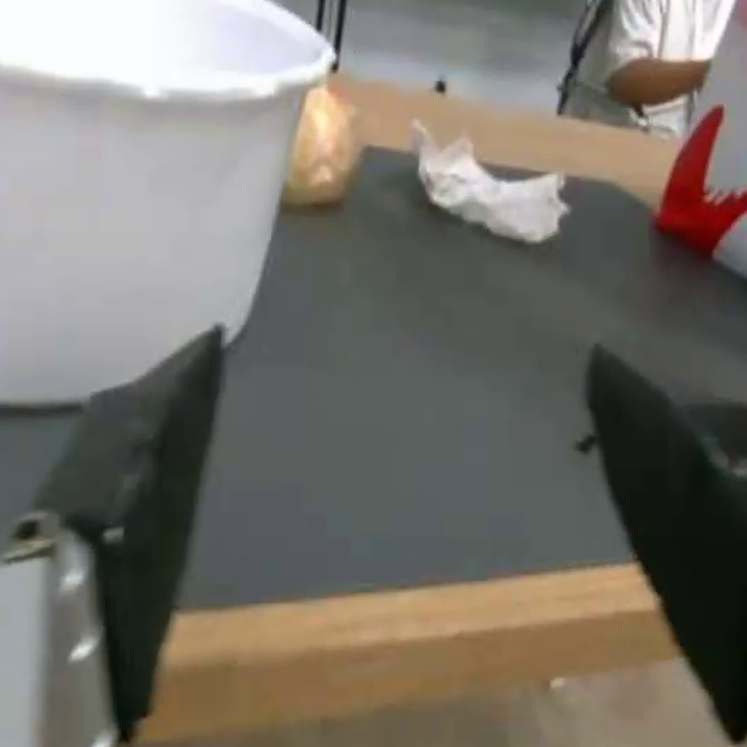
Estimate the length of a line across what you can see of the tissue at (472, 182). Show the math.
Actual span ~ 9.8 cm
Edge pixels: (419, 162), (560, 216)
Span in the image = sqrt((560 - 419)**2 + (216 - 162)**2) = 151 px
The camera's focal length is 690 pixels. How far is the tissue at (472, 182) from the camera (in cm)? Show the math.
Distance from the camera = focal length * actual span / span in the image = 690 * 9.8 / 151 = 44.8 cm
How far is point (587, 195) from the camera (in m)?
0.60
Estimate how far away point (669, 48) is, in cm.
205.5
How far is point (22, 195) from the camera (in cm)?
19.5
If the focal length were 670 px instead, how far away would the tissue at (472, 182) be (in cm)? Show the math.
Distance from the camera = focal length * actual span / span in the image = 670 * 9.8 / 151 = 43.5 cm
